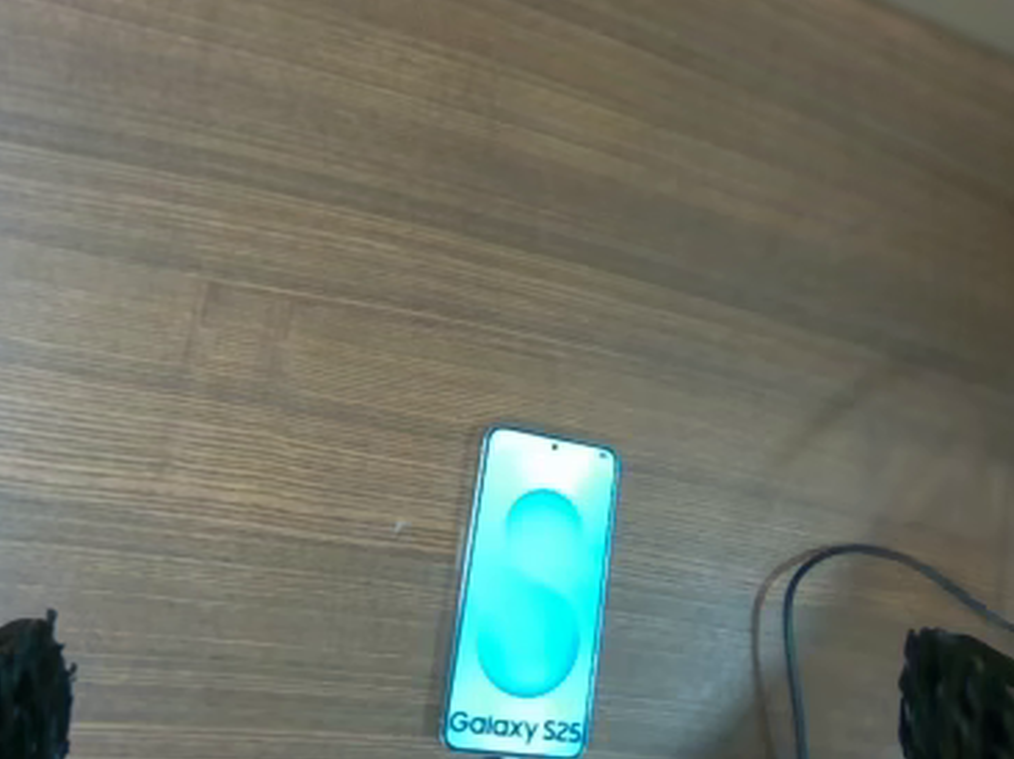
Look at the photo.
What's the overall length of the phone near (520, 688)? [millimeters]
145 mm
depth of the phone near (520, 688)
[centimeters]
40.6 cm
